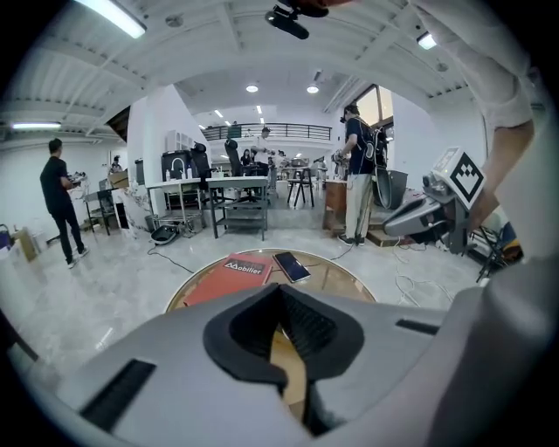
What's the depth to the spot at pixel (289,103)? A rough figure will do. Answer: 5.7 m
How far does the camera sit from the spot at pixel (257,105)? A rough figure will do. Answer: 5.7 m
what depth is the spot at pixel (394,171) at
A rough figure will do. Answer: 2.2 m
